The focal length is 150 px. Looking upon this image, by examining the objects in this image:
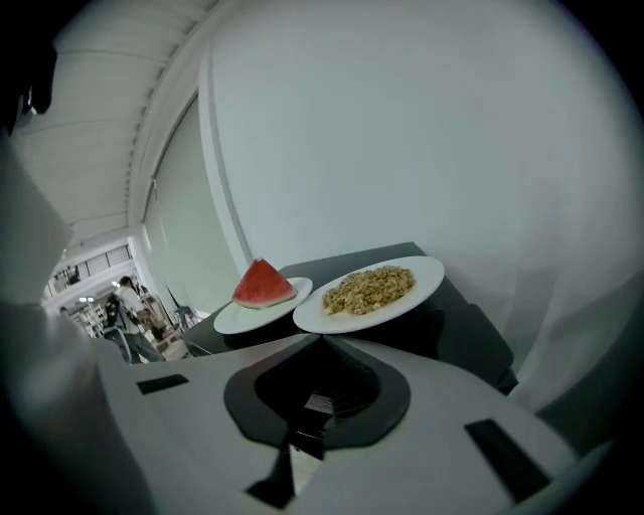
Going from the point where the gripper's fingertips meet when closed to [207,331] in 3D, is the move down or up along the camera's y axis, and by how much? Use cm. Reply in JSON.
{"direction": "down", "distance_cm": 5.9}

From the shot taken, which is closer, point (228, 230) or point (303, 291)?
point (303, 291)

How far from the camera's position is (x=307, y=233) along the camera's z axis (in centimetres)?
45.7

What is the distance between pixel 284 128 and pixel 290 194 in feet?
0.69

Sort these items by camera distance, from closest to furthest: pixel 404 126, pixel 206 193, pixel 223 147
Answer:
pixel 404 126 < pixel 223 147 < pixel 206 193

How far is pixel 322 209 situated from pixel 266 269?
0.885 feet

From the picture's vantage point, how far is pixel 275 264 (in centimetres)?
55.3

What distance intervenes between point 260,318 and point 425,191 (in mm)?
405

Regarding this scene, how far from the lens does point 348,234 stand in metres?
0.41

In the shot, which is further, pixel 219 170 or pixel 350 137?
pixel 219 170

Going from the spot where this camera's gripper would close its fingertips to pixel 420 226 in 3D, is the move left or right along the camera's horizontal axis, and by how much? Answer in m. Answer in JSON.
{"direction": "right", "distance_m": 0.240}

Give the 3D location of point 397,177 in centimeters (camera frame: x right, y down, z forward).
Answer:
(17.4, -18.8, 31.1)

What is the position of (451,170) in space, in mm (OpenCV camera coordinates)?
(289, -198, 254)

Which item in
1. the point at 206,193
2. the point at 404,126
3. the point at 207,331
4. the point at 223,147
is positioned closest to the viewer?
the point at 207,331

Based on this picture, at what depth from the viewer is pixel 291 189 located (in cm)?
43.0

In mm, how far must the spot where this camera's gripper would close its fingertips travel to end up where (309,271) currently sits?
265

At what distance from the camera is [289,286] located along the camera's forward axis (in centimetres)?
20.5

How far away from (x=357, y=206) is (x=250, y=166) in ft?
1.34

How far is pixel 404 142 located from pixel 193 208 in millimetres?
1338

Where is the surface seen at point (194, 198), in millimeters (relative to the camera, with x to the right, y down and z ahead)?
(-943, -436, 879)

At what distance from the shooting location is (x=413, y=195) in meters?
0.31

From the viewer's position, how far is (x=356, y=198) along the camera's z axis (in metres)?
0.37

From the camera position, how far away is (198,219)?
92.6 cm

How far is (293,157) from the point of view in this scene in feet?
1.29

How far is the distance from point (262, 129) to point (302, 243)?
41.7cm

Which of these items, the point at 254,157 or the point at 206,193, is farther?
the point at 206,193

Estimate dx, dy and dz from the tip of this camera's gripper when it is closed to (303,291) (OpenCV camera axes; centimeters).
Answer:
(-2.1, -0.7, 10.1)
